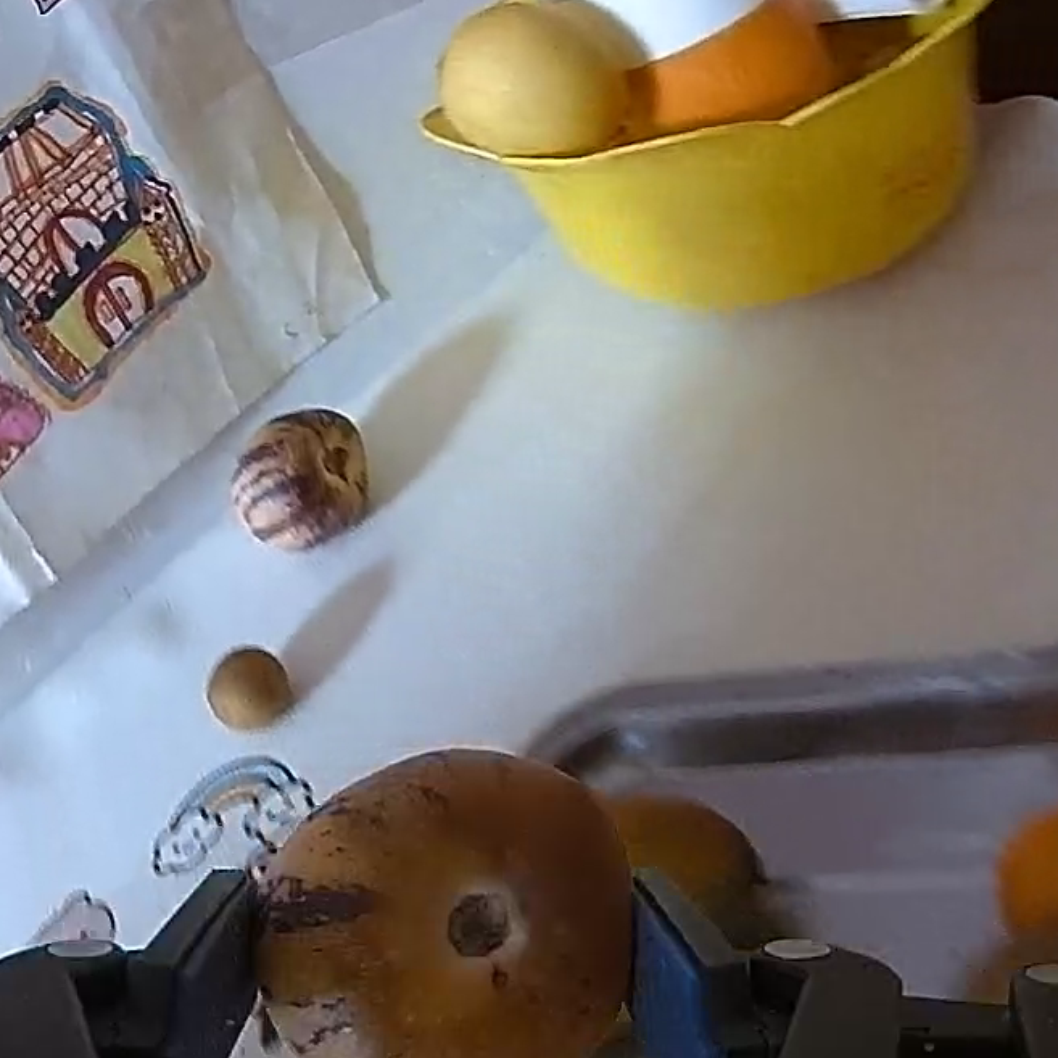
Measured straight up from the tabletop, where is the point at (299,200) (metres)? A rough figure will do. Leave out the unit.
0.08

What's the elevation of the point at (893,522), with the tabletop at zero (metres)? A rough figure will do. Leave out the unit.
0.00

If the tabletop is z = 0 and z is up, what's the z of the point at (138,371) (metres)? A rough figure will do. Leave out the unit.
0.07

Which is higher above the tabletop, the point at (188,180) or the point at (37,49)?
point at (37,49)

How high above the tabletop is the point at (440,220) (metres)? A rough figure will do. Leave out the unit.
0.04

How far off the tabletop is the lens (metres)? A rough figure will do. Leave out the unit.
0.25

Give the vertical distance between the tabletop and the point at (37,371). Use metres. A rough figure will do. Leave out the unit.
0.10

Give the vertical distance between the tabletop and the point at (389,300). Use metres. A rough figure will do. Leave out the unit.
0.02

